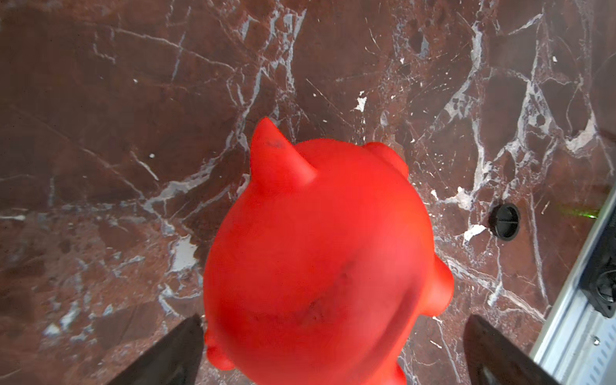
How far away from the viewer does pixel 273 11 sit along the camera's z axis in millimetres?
176

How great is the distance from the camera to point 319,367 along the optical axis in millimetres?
95

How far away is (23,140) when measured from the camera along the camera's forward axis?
0.149m

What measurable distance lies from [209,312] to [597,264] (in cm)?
42.0

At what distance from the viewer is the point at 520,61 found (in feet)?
0.794

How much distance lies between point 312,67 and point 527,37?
0.239m

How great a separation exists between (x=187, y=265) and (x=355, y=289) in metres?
0.122

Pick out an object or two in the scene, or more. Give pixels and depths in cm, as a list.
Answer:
- loose black plug [505,221]: 24.1 cm
- red pig [324,252]: 9.6 cm

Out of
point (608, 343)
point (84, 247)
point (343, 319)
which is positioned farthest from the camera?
point (608, 343)

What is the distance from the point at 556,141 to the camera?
0.263 meters

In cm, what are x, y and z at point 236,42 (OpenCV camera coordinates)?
(-4.6, -9.2, 17.2)

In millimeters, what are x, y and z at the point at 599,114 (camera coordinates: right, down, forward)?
(354, -89, 282)

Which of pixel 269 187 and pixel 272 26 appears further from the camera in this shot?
pixel 272 26

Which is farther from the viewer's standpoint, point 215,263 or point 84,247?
point 84,247

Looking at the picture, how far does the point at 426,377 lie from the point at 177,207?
245mm

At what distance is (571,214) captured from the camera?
27.6 centimetres

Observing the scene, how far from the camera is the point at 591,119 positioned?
27.8 cm

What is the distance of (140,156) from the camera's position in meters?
0.163
